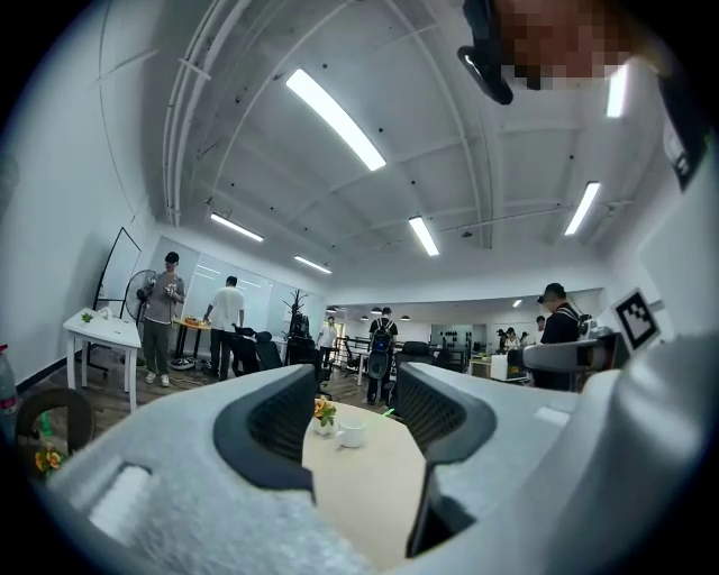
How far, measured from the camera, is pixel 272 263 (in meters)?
4.749

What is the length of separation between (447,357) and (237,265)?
18.407 feet

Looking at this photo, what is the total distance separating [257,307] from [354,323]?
359.9 centimetres

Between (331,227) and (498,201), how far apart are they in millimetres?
3730

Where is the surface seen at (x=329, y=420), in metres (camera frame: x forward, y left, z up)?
(0.536, 0.112, -0.514)

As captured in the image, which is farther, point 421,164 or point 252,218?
point 252,218

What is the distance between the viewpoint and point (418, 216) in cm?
224.8

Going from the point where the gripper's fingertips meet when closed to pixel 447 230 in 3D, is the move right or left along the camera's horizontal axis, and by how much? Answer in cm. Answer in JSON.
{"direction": "right", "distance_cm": 149.3}

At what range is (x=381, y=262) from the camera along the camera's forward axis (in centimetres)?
540.8

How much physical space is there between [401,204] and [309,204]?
198.1 cm

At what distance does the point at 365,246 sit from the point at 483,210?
3.254m

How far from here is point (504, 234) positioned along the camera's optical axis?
314.2 centimetres

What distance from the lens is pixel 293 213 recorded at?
382.4cm

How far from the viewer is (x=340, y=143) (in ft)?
6.918

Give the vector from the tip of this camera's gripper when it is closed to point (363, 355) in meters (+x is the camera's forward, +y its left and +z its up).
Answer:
(3.567, -0.082, -1.546)

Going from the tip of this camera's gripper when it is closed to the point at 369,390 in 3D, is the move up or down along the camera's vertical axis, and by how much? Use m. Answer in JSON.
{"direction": "down", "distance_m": 1.847}

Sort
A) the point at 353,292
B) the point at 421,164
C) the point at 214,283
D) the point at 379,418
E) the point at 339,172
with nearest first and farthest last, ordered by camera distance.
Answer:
the point at 379,418, the point at 421,164, the point at 339,172, the point at 214,283, the point at 353,292

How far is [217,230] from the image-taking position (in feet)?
11.589

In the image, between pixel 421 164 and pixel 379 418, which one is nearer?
pixel 379 418

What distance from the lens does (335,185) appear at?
293.1 cm

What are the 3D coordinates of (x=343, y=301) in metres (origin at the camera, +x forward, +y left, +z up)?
(5.905, 0.571, -0.578)

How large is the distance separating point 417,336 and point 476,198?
490.3 cm

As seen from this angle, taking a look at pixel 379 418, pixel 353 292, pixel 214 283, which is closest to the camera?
pixel 379 418

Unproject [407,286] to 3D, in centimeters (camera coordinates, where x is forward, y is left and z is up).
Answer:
(465.3, -134.1, -5.1)

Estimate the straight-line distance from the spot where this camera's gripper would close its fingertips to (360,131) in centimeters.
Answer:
179.6

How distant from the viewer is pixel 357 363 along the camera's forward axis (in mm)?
4281

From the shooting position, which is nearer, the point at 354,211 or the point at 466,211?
the point at 466,211
